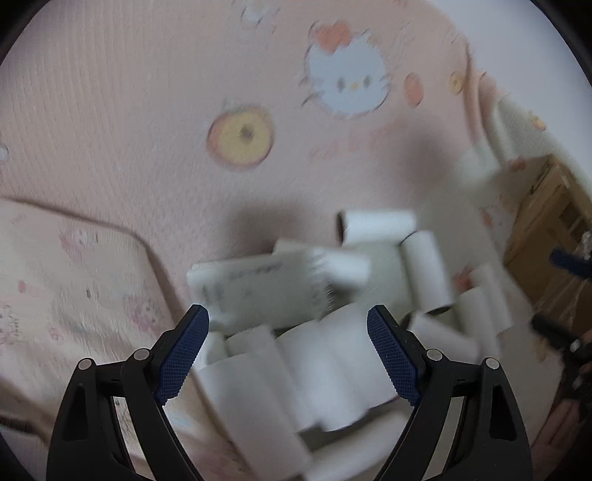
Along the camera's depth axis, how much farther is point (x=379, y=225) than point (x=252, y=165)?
approximately 2.1 inches
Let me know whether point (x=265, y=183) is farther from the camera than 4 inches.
yes
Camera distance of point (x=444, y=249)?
approximately 11.2 inches
